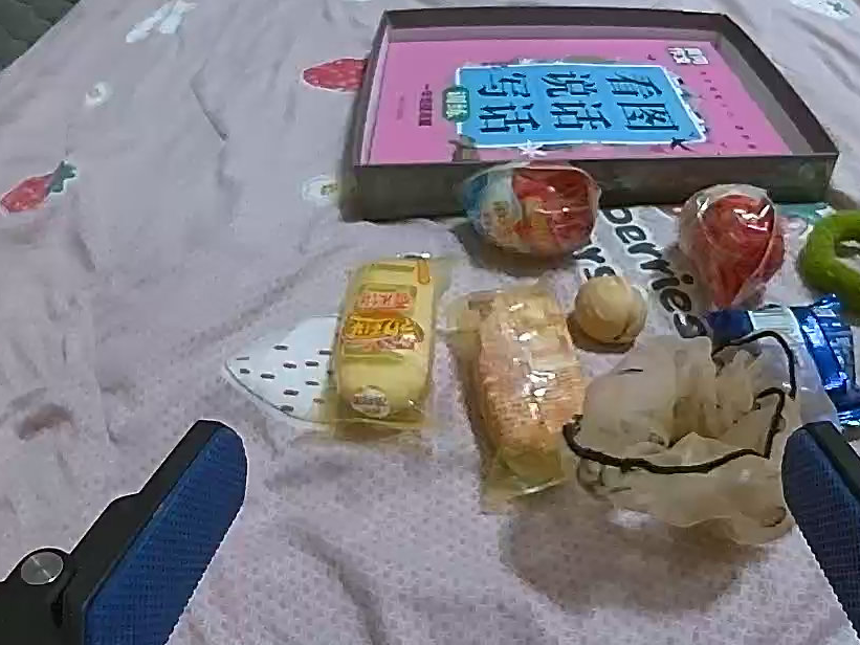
### The yellow snack pack at pixel (x=381, y=352) — how wide is it in reality? Reply in plain English.
Just about 4.0 centimetres.

### The small walnut-like ball at pixel (x=609, y=314): how wide? Reply in plain English.
Approximately 3.3 centimetres.

### What's the distance between the small walnut-like ball at pixel (x=609, y=314) and the blue wrapper at pixel (x=818, y=333)? Reply in plain English.
approx 9.5 centimetres

